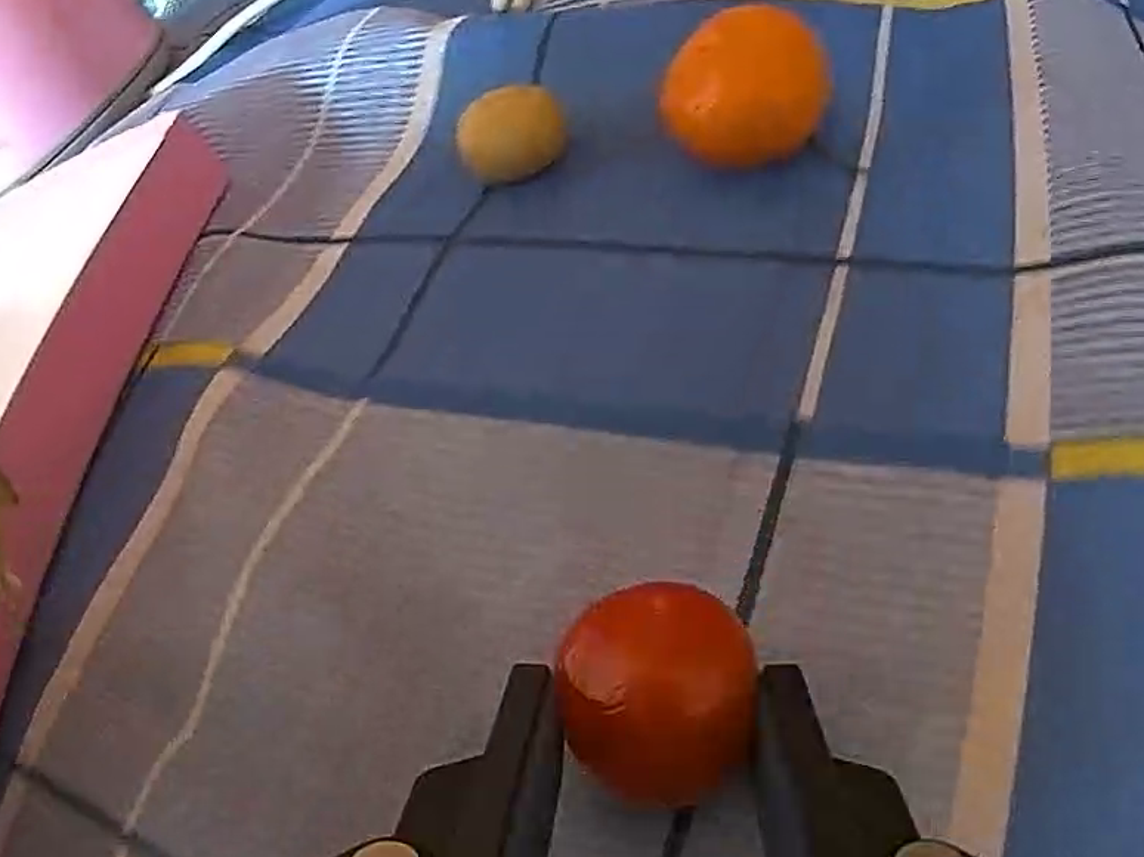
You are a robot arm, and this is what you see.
<question>Suppose we store range-from-camera for the red tomato at pixel (655, 681) and the small tan fruit at pixel (512, 130). Which gets the minimum of the two ranges, the small tan fruit at pixel (512, 130) or the red tomato at pixel (655, 681)?</question>
<answer>The red tomato</answer>
<question>Suppose a laser rangefinder on the camera measures both. Which reflection returns later, the small tan fruit at pixel (512, 130) or the red tomato at pixel (655, 681)?</question>
<answer>The small tan fruit</answer>
